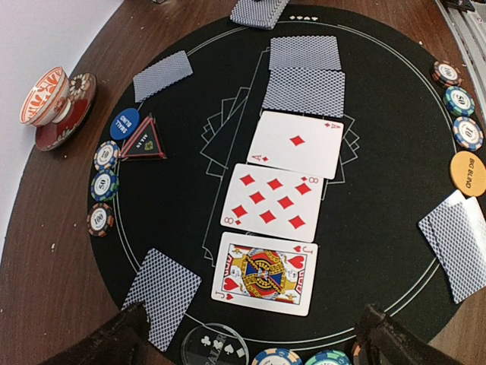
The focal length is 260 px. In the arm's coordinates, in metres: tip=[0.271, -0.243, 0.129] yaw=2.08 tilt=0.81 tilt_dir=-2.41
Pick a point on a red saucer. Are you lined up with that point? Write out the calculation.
Red saucer: pixel (51, 136)
Spot straight below the gripper: (283, 302)
Offset right in the picture ≈ -0.372 m
Offset up in the picture ≈ 0.220 m
Picture right, in the arm's axes = (cos(yaw), sin(yaw)) = (cos(2.08), sin(2.08)) = (-0.487, 0.873)
Picture up, in the arm's axes = (-sin(yaw), cos(yaw)) = (-0.873, -0.487)
Move = offset right · picture right + offset up · picture up = -0.372 · (-0.487, 0.873) + 0.220 · (-0.873, -0.487) = (-0.011, -0.432) m
New position = tip + move = (0.271, -0.243) + (-0.011, -0.432) = (0.260, -0.675) m
Distance to move = √((-0.011)² + (-0.432)²) = 0.432 m
Lined up (within 0.02 m)? 0.432 ≥ 0.02, so no
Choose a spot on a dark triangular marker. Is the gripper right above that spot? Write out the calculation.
Dark triangular marker: pixel (144, 144)
Spot straight below the gripper: (283, 302)
Offset right in the picture ≈ -0.153 m
Offset up in the picture ≈ 0.163 m
Picture right, in the arm's axes = (cos(yaw), sin(yaw)) = (cos(2.08), sin(2.08)) = (-0.487, 0.873)
Picture up, in the arm's axes = (-sin(yaw), cos(yaw)) = (-0.873, -0.487)
Move = offset right · picture right + offset up · picture up = -0.153 · (-0.487, 0.873) + 0.163 · (-0.873, -0.487) = (-0.068, -0.213) m
New position = tip + move = (0.271, -0.243) + (-0.068, -0.213) = (0.203, -0.456) m
Distance to move = √((-0.068)² + (-0.213)²) = 0.224 m
Lined up (within 0.02 m)? 0.224 ≥ 0.02, so no
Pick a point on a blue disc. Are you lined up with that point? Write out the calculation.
Blue disc: pixel (124, 125)
Spot straight below the gripper: (283, 302)
Offset right in the picture ≈ -0.195 m
Offset up in the picture ≈ 0.202 m
Picture right, in the arm's axes = (cos(yaw), sin(yaw)) = (cos(2.08), sin(2.08)) = (-0.487, 0.873)
Picture up, in the arm's axes = (-sin(yaw), cos(yaw)) = (-0.873, -0.487)
Move = offset right · picture right + offset up · picture up = -0.195 · (-0.487, 0.873) + 0.202 · (-0.873, -0.487) = (-0.081, -0.269) m
New position = tip + move = (0.271, -0.243) + (-0.081, -0.269) = (0.190, -0.512) m
Distance to move = √((-0.081)² + (-0.269)²) = 0.281 m
Lined up (within 0.02 m)? 0.281 ≥ 0.02, so no
